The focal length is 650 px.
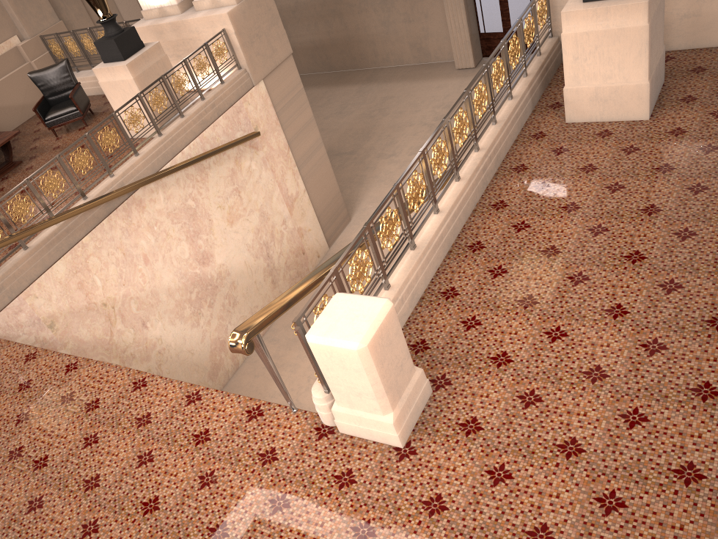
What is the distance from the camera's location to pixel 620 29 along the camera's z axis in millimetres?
5335

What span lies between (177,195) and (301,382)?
9.50 ft

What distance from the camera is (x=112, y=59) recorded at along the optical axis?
334 inches

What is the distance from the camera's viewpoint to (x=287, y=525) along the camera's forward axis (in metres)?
3.46

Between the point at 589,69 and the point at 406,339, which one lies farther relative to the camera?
the point at 589,69

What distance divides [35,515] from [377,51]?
48.0 ft

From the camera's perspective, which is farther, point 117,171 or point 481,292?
point 117,171

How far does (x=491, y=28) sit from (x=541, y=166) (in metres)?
10.3

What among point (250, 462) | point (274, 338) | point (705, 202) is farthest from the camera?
point (274, 338)

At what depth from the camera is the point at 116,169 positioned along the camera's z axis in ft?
27.5

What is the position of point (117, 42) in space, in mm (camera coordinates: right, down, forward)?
(-2952, -2748, 8307)

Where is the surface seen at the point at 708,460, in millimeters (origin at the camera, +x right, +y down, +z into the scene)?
(1715, 930, 3067)

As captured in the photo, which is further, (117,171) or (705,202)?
(117,171)

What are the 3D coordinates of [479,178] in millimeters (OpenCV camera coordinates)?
(987, -738, 5417)

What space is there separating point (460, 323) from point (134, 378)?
2.51 m

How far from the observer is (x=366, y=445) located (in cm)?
374

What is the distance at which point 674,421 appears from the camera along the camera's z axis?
10.8ft

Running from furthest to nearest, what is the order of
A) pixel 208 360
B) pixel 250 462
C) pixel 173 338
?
pixel 208 360 > pixel 173 338 > pixel 250 462

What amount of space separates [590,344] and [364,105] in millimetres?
12275

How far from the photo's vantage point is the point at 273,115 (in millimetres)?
9638

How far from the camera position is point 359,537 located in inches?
129

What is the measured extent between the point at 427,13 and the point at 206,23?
781 centimetres

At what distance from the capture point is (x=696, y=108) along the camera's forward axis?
18.3 ft
